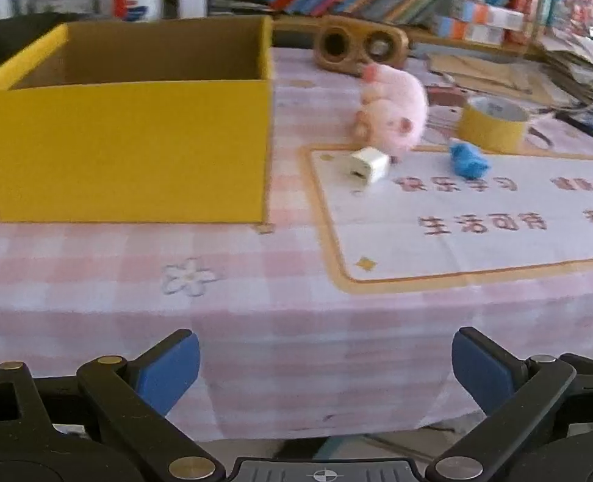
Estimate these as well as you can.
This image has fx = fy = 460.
closer to viewer the spot at pixel (418, 41) vs the spot at pixel (348, 72)	spot at pixel (348, 72)
the spot at pixel (510, 407) vs the spot at pixel (269, 12) nearer	spot at pixel (510, 407)
the spot at pixel (35, 392) depth (centimetres)	7.7
depth to the spot at pixel (127, 50) (centimetres)	44.1
the spot at pixel (86, 376) depth from viewpoint (centimetres)	8.8
